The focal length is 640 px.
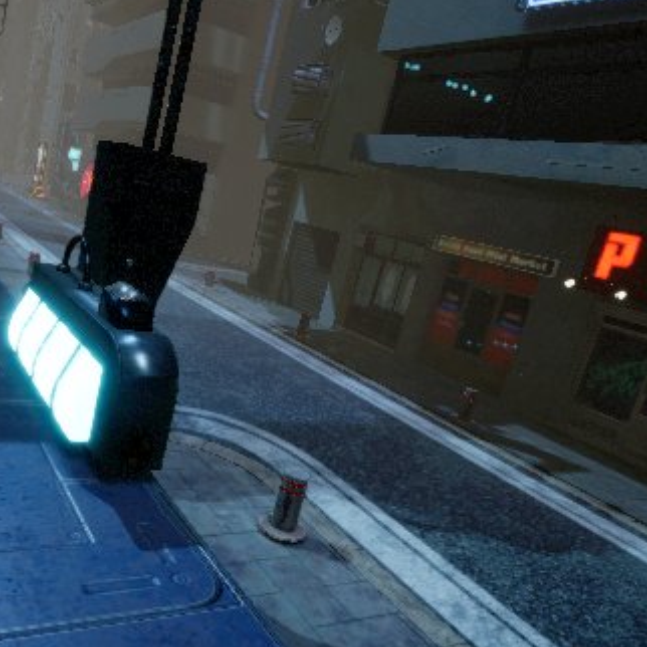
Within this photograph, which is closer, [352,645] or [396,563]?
[352,645]

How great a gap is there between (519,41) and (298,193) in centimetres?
959

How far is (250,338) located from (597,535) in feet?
25.6

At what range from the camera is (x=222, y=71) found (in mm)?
28474

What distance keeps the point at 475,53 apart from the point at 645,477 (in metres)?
7.36

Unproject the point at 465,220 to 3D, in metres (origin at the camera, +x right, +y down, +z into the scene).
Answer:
(2.88, -2.19, 14.56)

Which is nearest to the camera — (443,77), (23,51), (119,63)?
(443,77)

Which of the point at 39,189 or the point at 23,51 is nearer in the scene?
the point at 39,189

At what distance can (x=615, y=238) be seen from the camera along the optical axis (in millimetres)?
11782

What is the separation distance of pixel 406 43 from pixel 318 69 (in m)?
4.42

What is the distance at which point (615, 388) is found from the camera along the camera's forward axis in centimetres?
1217

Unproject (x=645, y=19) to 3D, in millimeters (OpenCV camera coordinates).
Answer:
(3860, -3745, 8871)

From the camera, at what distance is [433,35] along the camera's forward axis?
11608mm

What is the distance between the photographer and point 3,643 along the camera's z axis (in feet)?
3.55

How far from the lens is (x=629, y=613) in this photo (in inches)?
254

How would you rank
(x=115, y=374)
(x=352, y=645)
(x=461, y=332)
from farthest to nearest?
(x=461, y=332), (x=352, y=645), (x=115, y=374)

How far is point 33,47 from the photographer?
5766 cm

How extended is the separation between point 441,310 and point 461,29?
234 inches

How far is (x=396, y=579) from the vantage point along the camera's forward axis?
19.0ft

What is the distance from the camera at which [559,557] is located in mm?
7236

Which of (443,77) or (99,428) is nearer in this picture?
(99,428)

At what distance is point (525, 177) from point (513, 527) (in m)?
5.09

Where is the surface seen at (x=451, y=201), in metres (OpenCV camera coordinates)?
(2.65, -2.65, 14.90)
